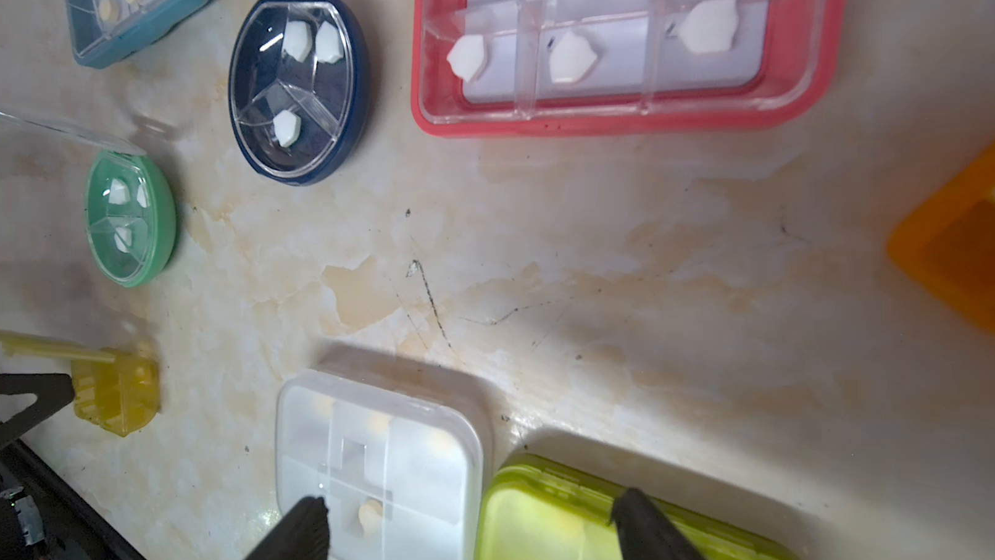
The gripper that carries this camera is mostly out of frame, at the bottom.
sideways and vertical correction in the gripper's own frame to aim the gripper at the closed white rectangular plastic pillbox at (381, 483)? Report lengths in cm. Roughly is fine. 4 to the left, 5 down
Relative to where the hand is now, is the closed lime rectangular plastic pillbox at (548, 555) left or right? right
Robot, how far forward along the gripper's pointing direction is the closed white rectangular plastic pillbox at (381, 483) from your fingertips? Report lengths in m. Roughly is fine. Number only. 0.05
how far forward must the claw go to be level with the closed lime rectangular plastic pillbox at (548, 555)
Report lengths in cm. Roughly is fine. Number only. 2
